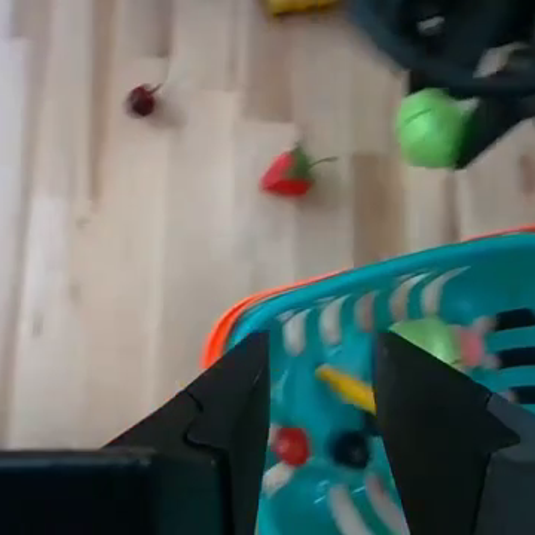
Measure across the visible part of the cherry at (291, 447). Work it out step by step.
True span: about 2.3 cm
Edge pixels: (291, 427), (291, 465)
Apparent span = 465 - 427 = 38 px
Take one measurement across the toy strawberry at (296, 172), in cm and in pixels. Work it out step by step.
True span: about 3.1 cm
Edge pixels: (276, 156), (311, 184)
Apparent span = sqrt((311 - 276)^2 + (184 - 156)^2) = 45 px
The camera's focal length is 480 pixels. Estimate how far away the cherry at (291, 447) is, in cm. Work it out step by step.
Depth = focal length * true span / apparent span = 480 * 2.3 / 38 = 29.1 cm
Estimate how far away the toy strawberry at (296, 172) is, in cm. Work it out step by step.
Depth = focal length * true span / apparent span = 480 * 3.1 / 45 = 33.1 cm
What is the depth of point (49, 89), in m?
0.339
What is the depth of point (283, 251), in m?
0.346
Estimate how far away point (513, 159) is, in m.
0.393
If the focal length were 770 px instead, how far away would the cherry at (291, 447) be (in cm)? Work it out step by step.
Depth = focal length * true span / apparent span = 770 * 2.3 / 38 = 46.6 cm
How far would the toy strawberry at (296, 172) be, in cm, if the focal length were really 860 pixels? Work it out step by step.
Depth = focal length * true span / apparent span = 860 * 3.1 / 45 = 59.2 cm
